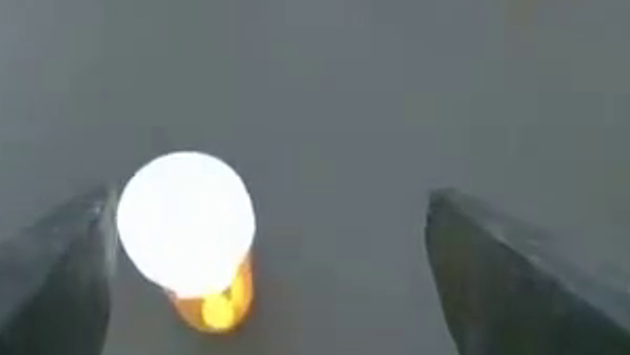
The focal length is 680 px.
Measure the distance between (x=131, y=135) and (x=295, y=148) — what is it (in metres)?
0.051

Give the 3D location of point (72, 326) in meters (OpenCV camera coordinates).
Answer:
(-0.030, 0.019, 0.083)

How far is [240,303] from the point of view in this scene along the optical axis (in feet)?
0.568

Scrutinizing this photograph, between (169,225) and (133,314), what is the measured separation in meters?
0.065

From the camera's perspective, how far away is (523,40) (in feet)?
0.740

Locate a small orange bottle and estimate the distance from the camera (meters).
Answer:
(190, 238), 0.131 meters

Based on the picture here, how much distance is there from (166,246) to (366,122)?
0.321 ft

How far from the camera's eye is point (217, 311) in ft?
0.548

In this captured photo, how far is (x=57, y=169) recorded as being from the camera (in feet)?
0.657

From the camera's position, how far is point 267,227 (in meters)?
0.197

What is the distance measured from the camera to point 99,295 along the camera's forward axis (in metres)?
0.094

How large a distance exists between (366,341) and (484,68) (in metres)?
0.093

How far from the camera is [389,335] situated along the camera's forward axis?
0.188 m

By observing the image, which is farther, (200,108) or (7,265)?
(200,108)

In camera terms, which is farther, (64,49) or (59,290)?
(64,49)

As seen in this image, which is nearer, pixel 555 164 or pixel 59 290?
pixel 59 290

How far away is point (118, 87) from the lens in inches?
8.35

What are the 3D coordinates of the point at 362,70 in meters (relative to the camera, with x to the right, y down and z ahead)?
(0.014, -0.034, 0.219)
